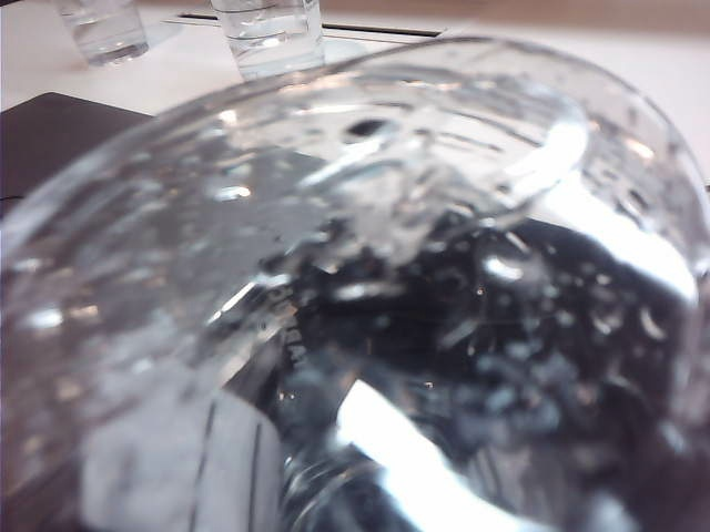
> sideways move needed to align with the cup at [274, 36]?
Relative to the jaws, the side-to-side position of the cup at [274, 36] is 5.7 cm left.
> Would moving the gripper 20 cm in its pointing direction leave it still before the cup at [274, 36]?
Yes.
> Would the jaws have to travel up or down in the wrist-cam image to be aimed directly at the cup at [274, 36]?
Seen from the hand camera, aiming at the cup at [274, 36] calls for a shift up.
